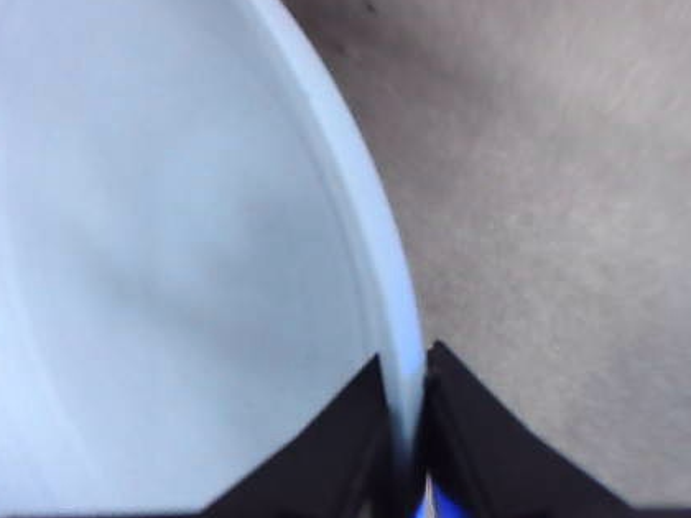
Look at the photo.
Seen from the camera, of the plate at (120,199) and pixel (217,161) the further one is the plate at (120,199).
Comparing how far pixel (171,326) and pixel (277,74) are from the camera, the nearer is pixel (277,74).
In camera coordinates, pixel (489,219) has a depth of 32.8 cm.
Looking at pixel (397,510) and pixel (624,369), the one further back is pixel (624,369).
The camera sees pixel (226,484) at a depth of 19.3 cm.
